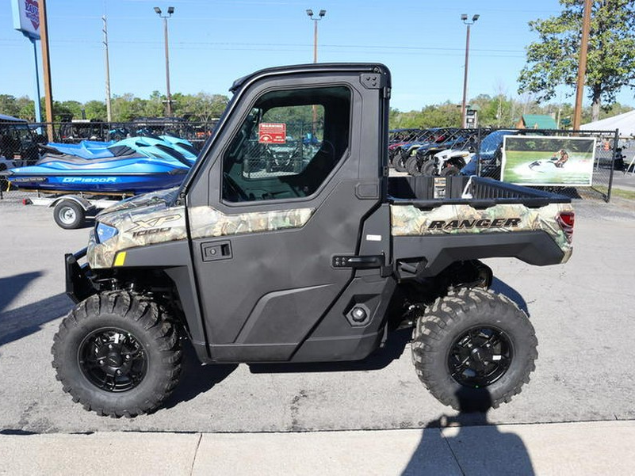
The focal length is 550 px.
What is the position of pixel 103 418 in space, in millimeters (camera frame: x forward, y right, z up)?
(3604, -1418, -1197)

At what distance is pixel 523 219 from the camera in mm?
3603

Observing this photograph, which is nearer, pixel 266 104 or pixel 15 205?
pixel 266 104

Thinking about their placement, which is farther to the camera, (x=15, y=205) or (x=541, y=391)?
(x=15, y=205)

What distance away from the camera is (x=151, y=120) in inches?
817

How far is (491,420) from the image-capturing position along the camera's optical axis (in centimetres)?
361

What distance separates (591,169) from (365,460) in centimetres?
1324

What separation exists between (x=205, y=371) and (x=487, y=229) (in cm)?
238

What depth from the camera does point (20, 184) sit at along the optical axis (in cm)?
1083

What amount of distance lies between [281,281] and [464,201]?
1275 millimetres

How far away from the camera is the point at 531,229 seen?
3.63 metres

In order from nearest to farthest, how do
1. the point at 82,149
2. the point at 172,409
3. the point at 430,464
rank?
the point at 430,464
the point at 172,409
the point at 82,149

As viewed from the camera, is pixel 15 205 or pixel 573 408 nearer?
pixel 573 408

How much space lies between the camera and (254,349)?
3402 mm

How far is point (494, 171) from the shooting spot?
15.2 metres

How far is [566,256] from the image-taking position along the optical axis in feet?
12.2

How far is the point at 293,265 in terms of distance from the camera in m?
3.29

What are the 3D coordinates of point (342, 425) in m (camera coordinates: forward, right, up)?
(3.55, 0.16, -1.22)

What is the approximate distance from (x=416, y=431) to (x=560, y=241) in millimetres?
1578

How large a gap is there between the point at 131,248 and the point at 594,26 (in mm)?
39189

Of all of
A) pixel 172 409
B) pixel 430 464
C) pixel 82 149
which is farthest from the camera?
pixel 82 149

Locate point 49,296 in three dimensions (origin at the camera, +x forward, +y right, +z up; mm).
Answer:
(6122, -3021, -661)

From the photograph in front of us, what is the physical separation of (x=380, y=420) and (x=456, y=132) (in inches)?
776
